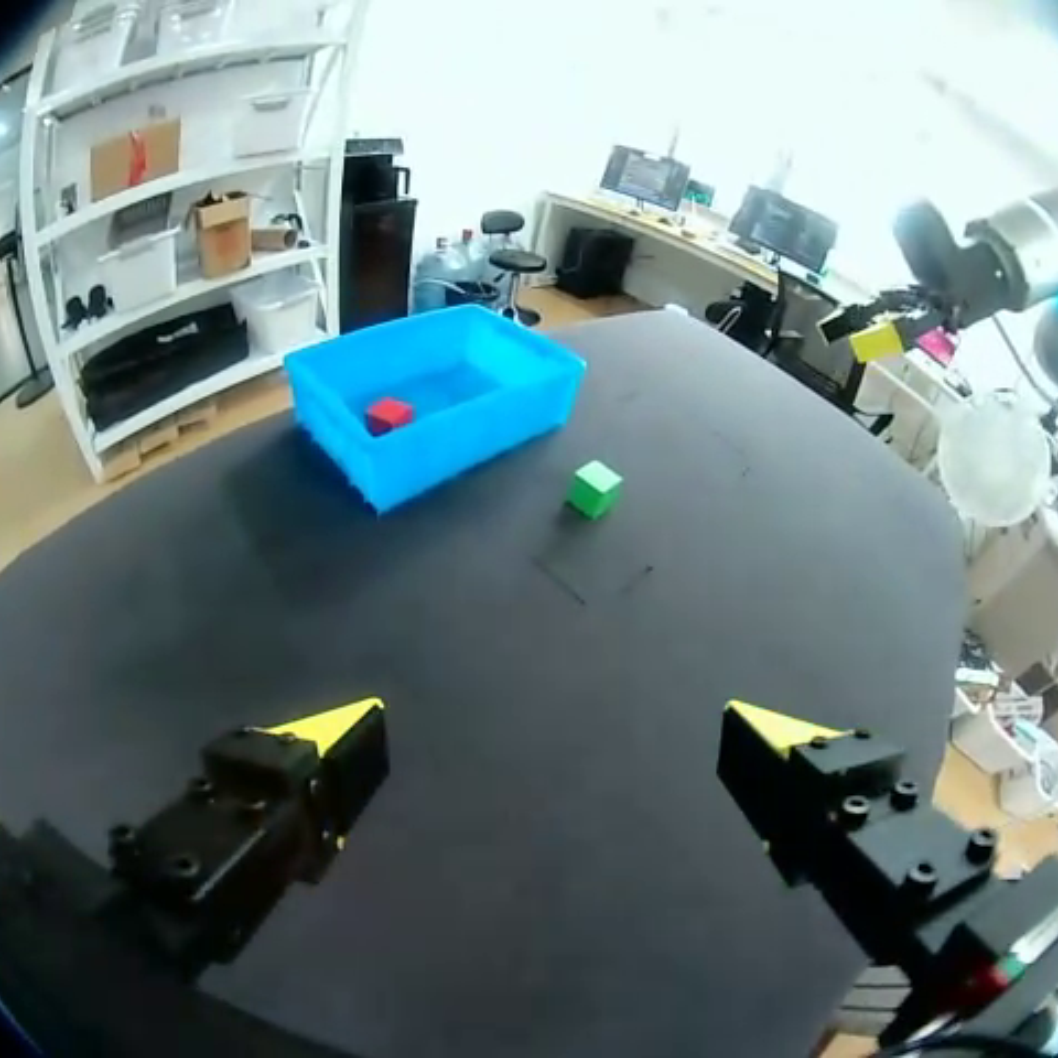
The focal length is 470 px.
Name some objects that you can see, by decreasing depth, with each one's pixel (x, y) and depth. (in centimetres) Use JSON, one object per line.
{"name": "white desk", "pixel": [695, 263], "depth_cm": 246.2}
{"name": "computer monitor", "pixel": [660, 181], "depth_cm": 213.3}
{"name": "large water bottle", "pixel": [472, 252], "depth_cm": 203.5}
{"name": "black office chair", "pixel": [514, 261], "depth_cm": 203.2}
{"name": "computer monitor", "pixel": [765, 219], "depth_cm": 197.7}
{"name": "large water bottle", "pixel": [435, 270], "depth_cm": 190.6}
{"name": "black cabinet", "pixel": [375, 254], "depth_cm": 160.4}
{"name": "clear plastic storage box", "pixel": [278, 311], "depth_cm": 136.2}
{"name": "cardboard box", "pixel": [223, 225], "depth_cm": 91.6}
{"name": "blue plastic bin", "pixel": [481, 384], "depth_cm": 47.2}
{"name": "green cube", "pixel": [594, 490], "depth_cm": 35.9}
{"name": "red cube", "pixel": [384, 415], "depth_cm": 35.8}

